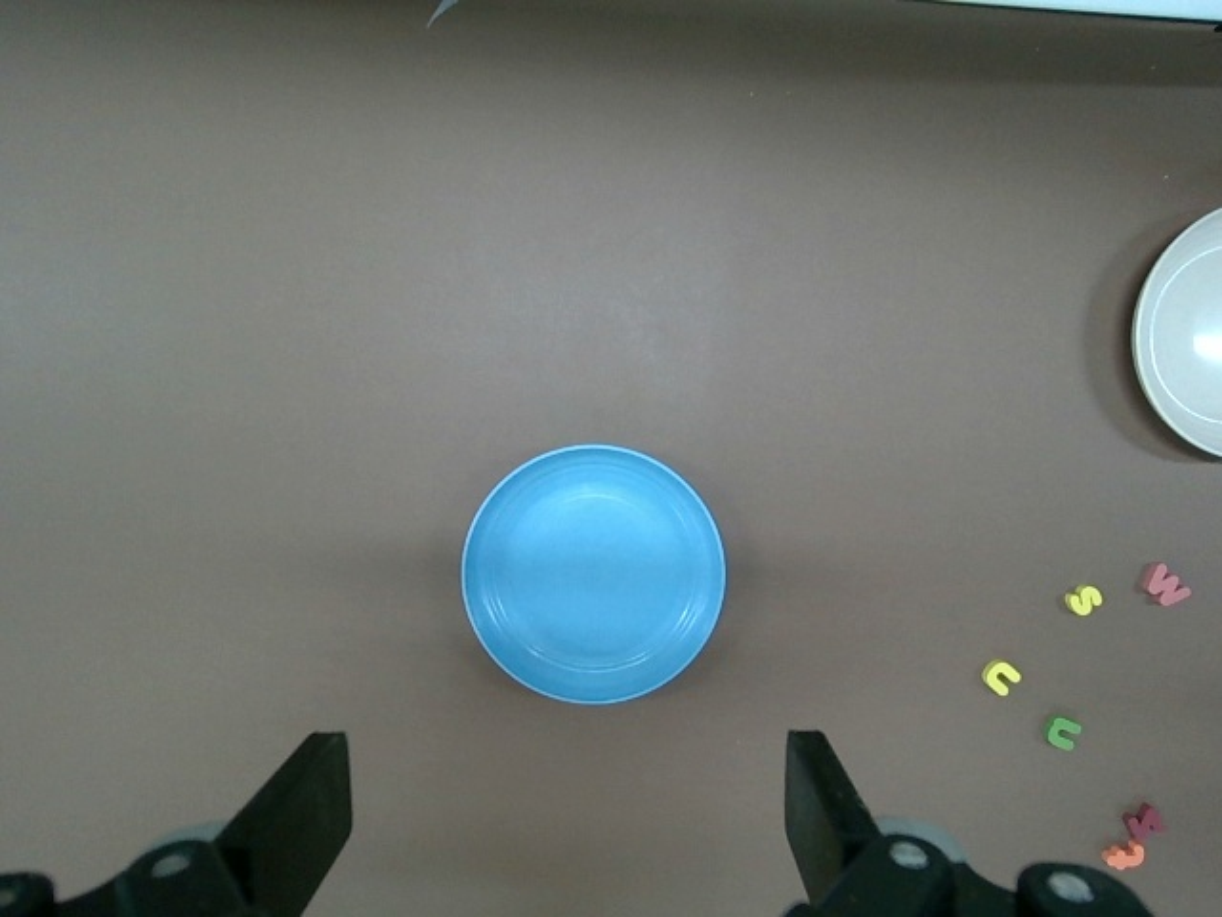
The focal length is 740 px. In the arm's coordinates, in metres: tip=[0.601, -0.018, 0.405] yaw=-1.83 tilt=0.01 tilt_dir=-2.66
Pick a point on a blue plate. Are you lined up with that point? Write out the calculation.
Blue plate: pixel (592, 554)
Going straight down, the gripper lands at: (599, 497)
Gap right in the image: about -0.007 m
Gap up in the image: about -0.044 m
Image right, in the arm's axes = (cos(yaw), sin(yaw)) = (cos(-1.83), sin(-1.83)) = (-0.256, -0.967)
Image up, in the arm's axes = (-sin(yaw), cos(yaw)) = (0.967, -0.256)
Move = gap right * image right + gap up * image up = -0.007 * (-0.256, -0.967) + (-0.044) * (0.967, -0.256) = (-0.041, 0.018) m
New position = tip + move = (0.601, -0.018) + (-0.041, 0.018) = (0.560, 0.000) m
Distance to move = sqrt((-0.041)^2 + 0.018^2) = 0.045 m
Lined up (within 0.02 m)? 0.045 >= 0.02, so no
